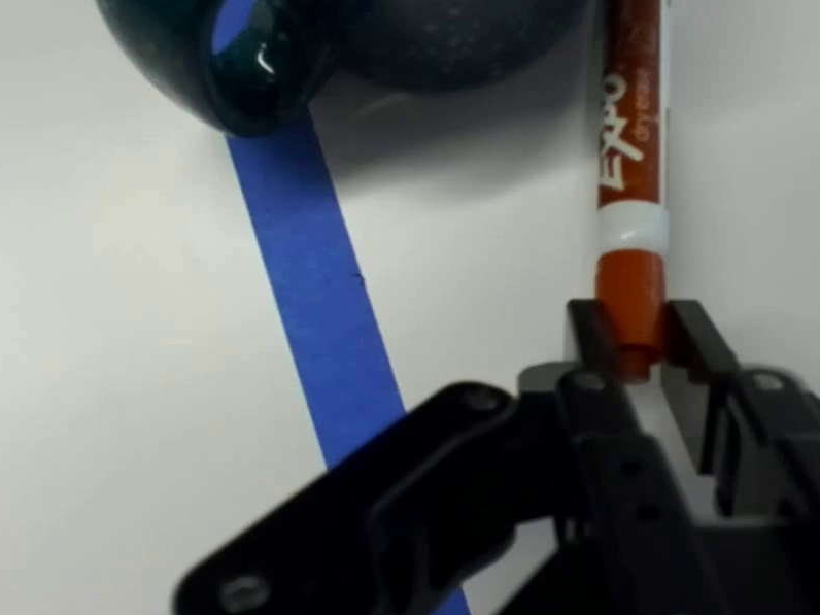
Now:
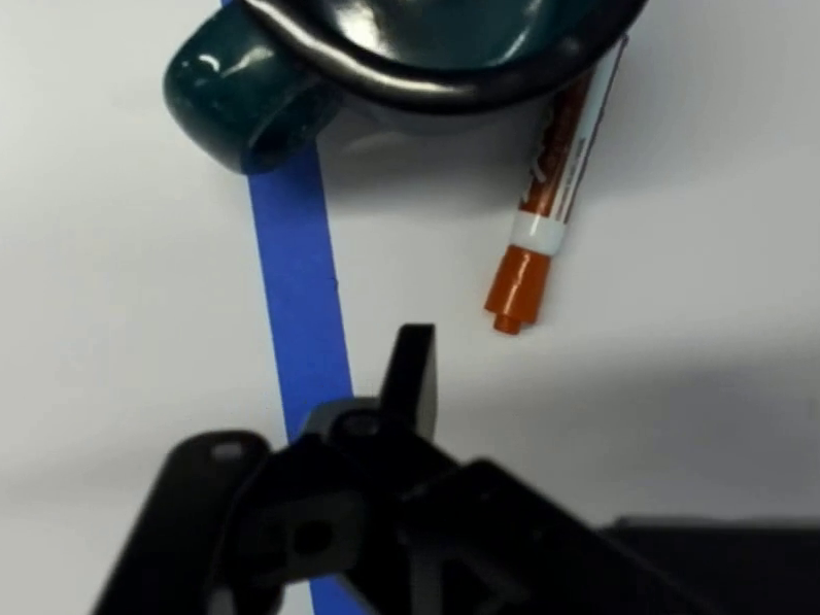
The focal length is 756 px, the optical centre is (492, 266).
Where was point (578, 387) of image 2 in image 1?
hidden
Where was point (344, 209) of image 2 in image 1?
[355, 185]
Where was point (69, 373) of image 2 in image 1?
[44, 450]
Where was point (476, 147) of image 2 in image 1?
[502, 89]
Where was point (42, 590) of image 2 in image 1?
out of view
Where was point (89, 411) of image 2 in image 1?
[73, 496]
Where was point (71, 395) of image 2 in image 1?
[49, 478]
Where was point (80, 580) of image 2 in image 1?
out of view
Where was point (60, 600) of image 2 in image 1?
out of view
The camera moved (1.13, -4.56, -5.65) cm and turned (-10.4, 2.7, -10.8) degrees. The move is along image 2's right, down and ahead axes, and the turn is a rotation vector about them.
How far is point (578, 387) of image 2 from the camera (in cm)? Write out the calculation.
Match in image 1: hidden, so can't triangulate
Estimated depth ≈ 26.5 cm
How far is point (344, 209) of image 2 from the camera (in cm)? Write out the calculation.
Match in image 1: (355, 185)
Lens distortion: small
With the camera's turn undone = (355, 185) rotated by (10.4, -2.7, 10.8) degrees = (344, 12)
Parallax in y = 12 − 209 = -197 px
Pixels from centre = 12 − 266 = -254 px
Depth = (focal length × move down − pixels from centre × move ahead) / parallax = (756 × (-4.56) − (-254) × (-5.65)) / (-197) = (-3447.36 − 1435.1) / (-197) = -4882.46 / (-197) = 24.8 cm
